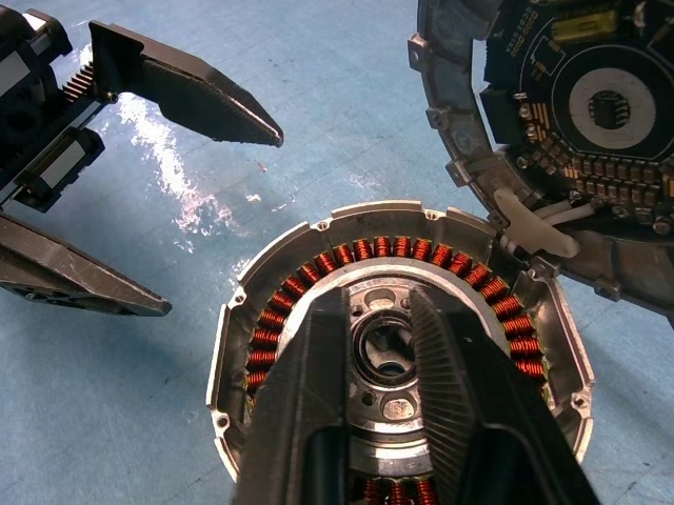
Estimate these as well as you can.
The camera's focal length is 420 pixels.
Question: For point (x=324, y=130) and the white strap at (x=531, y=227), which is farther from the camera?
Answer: Point (x=324, y=130)

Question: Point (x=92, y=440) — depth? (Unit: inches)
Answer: Around 5.5 in

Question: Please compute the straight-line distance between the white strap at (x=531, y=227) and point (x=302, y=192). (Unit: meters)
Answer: Around 0.114 m

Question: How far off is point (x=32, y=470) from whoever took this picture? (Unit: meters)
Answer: Around 0.137 m

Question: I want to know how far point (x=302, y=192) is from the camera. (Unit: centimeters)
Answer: Around 19.7 cm

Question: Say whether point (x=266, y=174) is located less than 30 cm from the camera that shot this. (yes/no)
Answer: Yes

